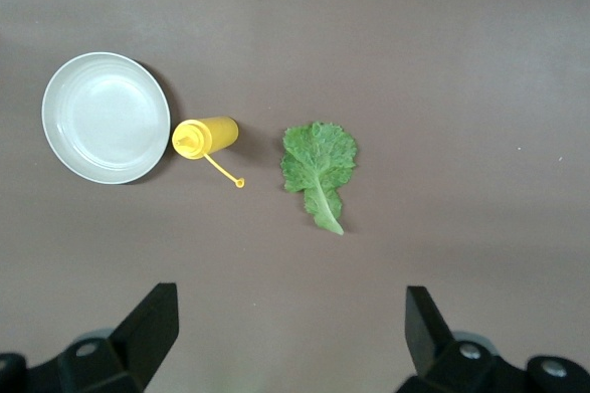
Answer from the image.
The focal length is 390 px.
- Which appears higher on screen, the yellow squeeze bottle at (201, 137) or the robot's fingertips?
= the yellow squeeze bottle at (201, 137)
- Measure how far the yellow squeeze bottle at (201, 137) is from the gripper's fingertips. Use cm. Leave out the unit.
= 34.1
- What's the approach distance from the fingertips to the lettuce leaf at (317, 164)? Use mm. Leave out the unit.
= 426
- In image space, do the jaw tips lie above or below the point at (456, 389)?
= above
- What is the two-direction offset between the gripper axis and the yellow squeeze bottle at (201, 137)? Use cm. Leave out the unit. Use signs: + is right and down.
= [-13.0, -4.4]
